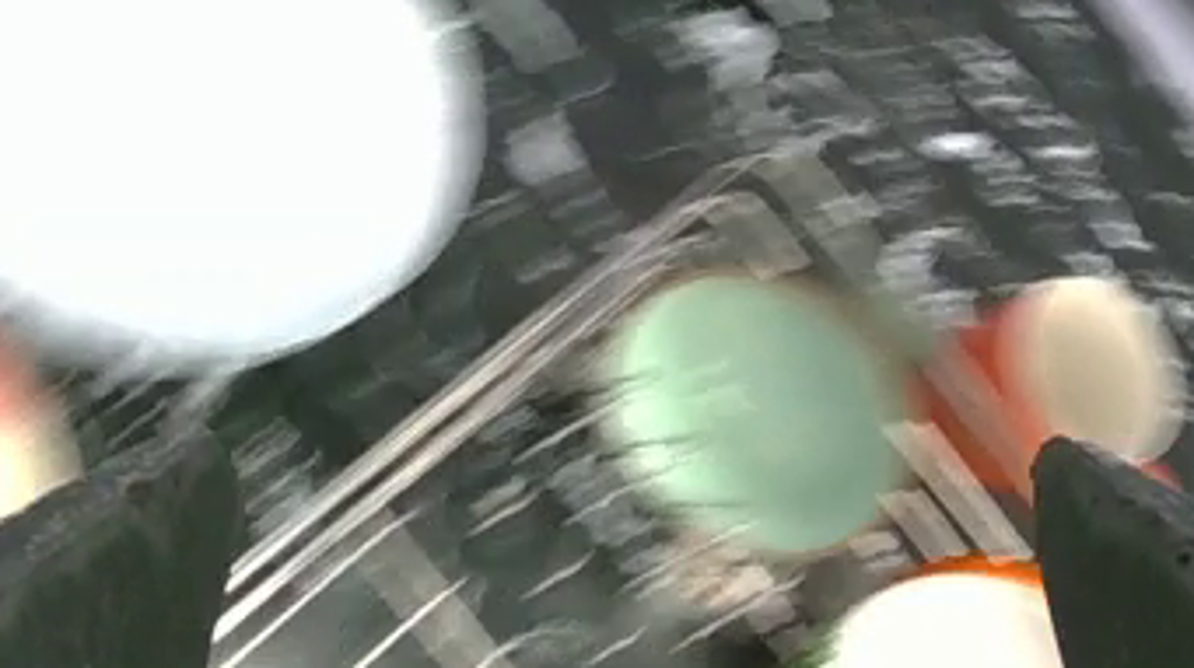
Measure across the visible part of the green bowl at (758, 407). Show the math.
Actual span ≈ 10.6 cm
Edge pixels: (754, 281), (754, 550)
Span in the image = 550 - 281 = 269 px
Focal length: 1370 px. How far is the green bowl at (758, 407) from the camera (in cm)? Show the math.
Distance = focal length * actual span / span in the image = 1370 * 10.6 / 269 = 54.0 cm
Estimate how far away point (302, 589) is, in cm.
49.8
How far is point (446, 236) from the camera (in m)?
0.569
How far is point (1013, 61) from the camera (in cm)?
76.5
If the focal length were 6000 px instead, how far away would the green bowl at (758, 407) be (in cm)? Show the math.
Distance = focal length * actual span / span in the image = 6000 * 10.6 / 269 = 236.4 cm
